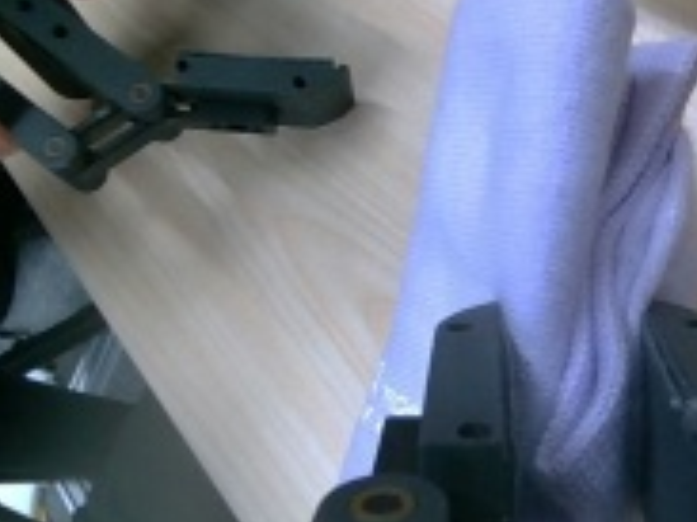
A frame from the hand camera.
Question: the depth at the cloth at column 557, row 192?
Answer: 0.09 m

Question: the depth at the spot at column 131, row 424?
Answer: 0.40 m

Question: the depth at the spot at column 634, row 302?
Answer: 0.10 m

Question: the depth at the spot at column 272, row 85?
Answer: 0.20 m

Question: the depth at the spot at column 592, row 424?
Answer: 0.09 m

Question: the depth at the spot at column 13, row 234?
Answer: 1.70 m

